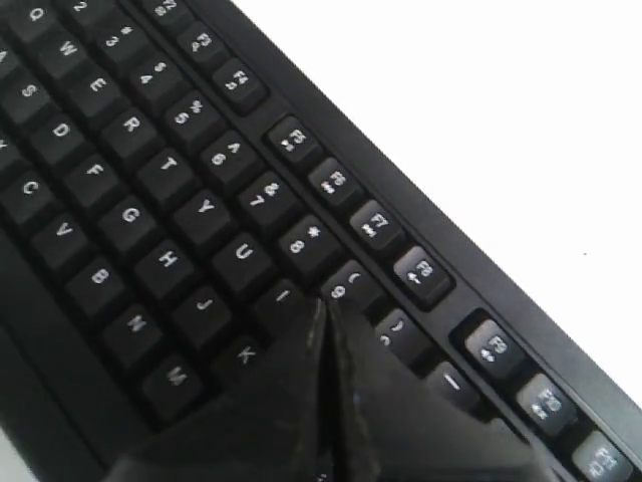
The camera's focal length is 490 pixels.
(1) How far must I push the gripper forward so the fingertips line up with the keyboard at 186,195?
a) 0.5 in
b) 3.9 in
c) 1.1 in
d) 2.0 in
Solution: d
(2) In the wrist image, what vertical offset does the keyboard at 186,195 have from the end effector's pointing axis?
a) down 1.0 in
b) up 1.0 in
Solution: b
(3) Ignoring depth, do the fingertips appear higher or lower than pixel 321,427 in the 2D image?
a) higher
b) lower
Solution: a
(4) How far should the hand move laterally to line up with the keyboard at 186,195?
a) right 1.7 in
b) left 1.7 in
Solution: b
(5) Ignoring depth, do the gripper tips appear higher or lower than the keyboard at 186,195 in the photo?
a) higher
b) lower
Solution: b
